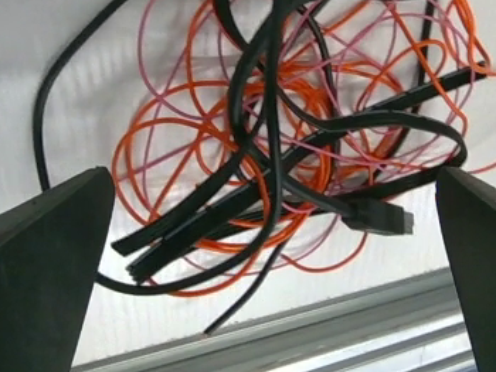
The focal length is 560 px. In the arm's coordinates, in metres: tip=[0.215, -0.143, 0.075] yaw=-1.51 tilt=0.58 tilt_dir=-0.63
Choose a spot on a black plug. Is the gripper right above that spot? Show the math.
Black plug: pixel (380, 218)
Going straight down, the gripper lands at: (207, 92)
Offset right in the picture ≈ 0.070 m
Offset up in the picture ≈ -0.067 m
Picture right, in the arm's axes = (cos(yaw), sin(yaw)) = (cos(-1.51), sin(-1.51)) = (0.061, -0.998)
Picture up, in the arm's axes = (-sin(yaw), cos(yaw)) = (0.998, 0.061)
Move = offset right · picture right + offset up · picture up = 0.070 · (0.061, -0.998) + (-0.067) · (0.998, 0.061) = (-0.063, -0.074) m
Goal = tip + move = (0.215, -0.143) + (-0.063, -0.074) = (0.152, -0.217) m
Length of the move = √((-0.063)² + (-0.074)²) = 0.097 m
Lined up (within 0.02 m)? 0.097 ≥ 0.02, so no
